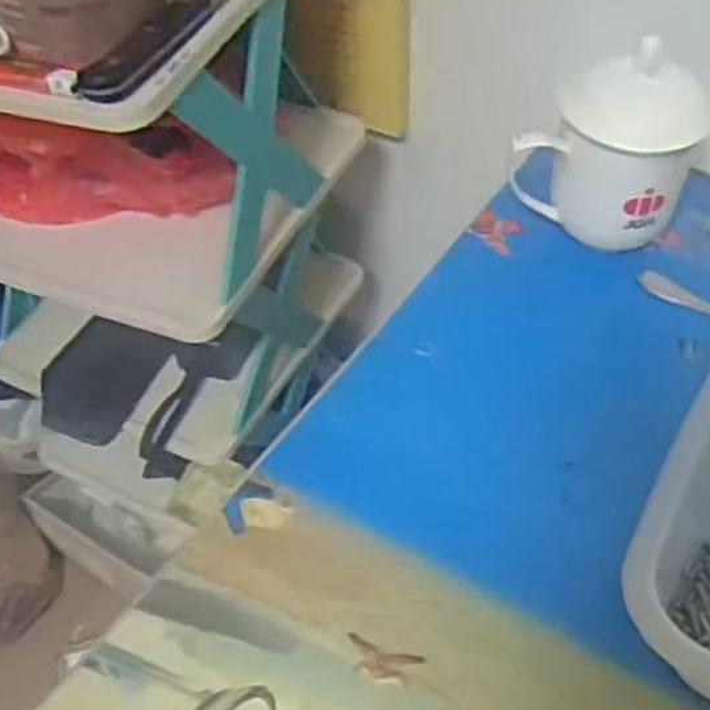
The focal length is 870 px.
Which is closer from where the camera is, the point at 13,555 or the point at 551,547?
the point at 551,547

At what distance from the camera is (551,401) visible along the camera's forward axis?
50.6 centimetres

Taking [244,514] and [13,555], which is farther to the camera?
[13,555]

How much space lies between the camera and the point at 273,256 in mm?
642

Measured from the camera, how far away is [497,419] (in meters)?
0.499

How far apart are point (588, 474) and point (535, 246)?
176mm

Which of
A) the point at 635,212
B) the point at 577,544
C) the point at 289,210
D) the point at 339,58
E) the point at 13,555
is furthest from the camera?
the point at 13,555

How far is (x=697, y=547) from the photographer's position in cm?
41.9

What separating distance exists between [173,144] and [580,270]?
27.6 centimetres

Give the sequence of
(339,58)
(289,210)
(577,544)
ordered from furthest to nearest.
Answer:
1. (339,58)
2. (289,210)
3. (577,544)

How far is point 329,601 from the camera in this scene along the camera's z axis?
1.357 feet

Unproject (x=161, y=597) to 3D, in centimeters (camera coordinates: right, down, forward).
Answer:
(-9.1, 11.6, 41.6)

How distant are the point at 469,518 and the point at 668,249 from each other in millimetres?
244

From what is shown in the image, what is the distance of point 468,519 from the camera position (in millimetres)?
449

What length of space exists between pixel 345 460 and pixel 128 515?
54.7cm

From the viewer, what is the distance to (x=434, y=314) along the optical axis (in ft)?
1.760

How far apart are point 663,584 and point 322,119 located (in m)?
0.471

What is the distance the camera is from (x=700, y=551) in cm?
41.8

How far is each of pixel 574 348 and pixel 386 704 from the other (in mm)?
253

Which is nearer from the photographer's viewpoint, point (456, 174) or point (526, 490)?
point (526, 490)

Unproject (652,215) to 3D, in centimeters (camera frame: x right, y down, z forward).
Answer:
(18.4, -8.6, 53.1)

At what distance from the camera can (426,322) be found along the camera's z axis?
533 mm

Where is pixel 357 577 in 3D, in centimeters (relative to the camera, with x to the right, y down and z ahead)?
(0.2, 11.0, 42.3)
